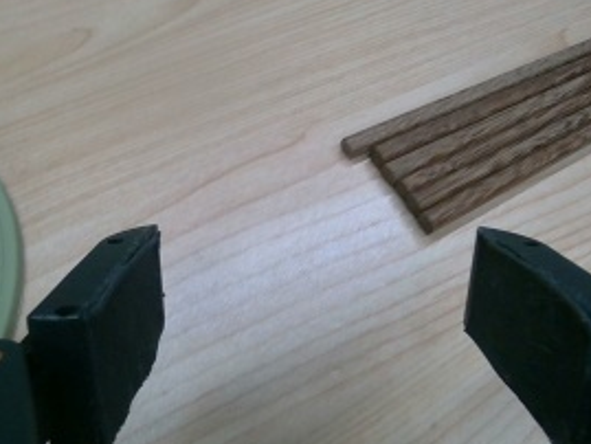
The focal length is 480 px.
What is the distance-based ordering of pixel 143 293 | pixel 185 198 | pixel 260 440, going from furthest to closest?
pixel 185 198 > pixel 260 440 > pixel 143 293

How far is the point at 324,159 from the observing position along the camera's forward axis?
16.9cm

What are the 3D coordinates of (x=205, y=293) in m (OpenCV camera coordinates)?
(-0.026, 0.021, 0.138)

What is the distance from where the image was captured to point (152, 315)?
0.296 ft

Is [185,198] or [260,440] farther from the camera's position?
[185,198]

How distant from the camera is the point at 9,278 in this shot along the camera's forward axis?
130mm

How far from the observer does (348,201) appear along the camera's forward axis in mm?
160

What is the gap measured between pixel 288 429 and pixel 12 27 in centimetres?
19.4

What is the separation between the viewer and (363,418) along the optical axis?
0.402 ft

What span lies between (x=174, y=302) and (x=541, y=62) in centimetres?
17.5

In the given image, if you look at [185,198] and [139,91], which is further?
[139,91]

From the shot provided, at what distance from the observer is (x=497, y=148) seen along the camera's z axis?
170 millimetres

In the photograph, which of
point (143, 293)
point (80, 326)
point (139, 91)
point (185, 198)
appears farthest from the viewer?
point (139, 91)

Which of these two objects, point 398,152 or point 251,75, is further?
point 251,75

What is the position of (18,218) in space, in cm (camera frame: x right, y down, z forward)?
(-8.8, -0.1, 14.6)

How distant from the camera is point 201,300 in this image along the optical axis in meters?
0.14

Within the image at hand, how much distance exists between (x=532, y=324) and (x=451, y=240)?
0.246 feet

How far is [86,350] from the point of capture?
6.6 cm

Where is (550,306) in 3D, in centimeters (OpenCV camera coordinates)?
(4.0, 1.3, 7.7)

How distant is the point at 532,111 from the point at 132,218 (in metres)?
0.15

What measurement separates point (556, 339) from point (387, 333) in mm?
64

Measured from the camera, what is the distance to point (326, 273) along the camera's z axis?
0.473 ft

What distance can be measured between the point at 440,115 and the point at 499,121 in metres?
0.02
